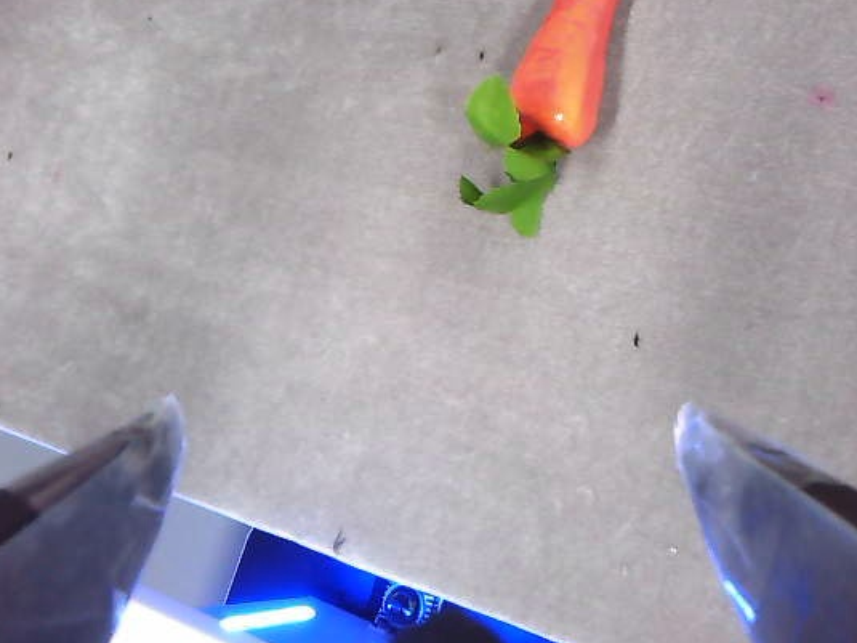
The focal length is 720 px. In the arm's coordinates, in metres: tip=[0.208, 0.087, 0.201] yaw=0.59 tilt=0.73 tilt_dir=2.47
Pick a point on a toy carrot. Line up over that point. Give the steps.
Toy carrot: at (553, 101)
Spot straight below the gripper: (551, 483)
Error right in the picture: about 0.014 m
Error up in the picture: about 0.157 m
Picture right, in the arm's axes = (cos(yaw), sin(yaw)) = (cos(0.59), sin(0.59)) = (0.831, 0.556)
Picture up, in the arm's axes = (-sin(yaw), cos(yaw)) = (-0.556, 0.831)
Move = error right * picture right + error up * picture up = 0.014 * (0.831, 0.556) + 0.157 * (-0.556, 0.831) = (-0.076, 0.138) m
Target = tip + move = (0.208, 0.087) + (-0.076, 0.138) = (0.132, 0.225) m
Distance to move = sqrt((-0.076)^2 + 0.138^2) = 0.158 m
Already lined up (within 0.02 m)? 0.158 >= 0.02, so no
